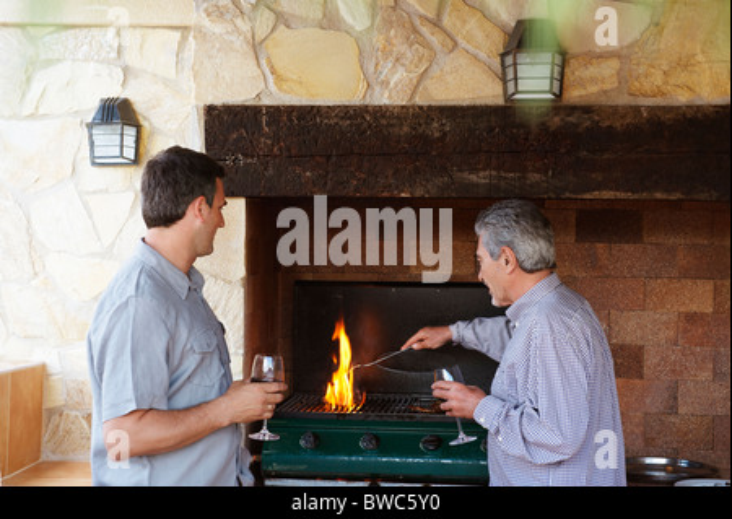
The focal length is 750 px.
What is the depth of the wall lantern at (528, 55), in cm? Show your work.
Edge pixels: (532, 18), (532, 101)
Real span ≈ 28.2 cm
Span in the image = 101 - 18 = 83 px
Distance from the camera = focal length · real span / span in the image = 750 · 28.2 / 83 = 254.8 cm
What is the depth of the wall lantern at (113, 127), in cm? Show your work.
Edge pixels: (113, 97), (113, 166)
Real span ≈ 27.3 cm
Span in the image = 166 - 97 = 69 px
Distance from the camera = focal length · real span / span in the image = 750 · 27.3 / 69 = 296.7 cm
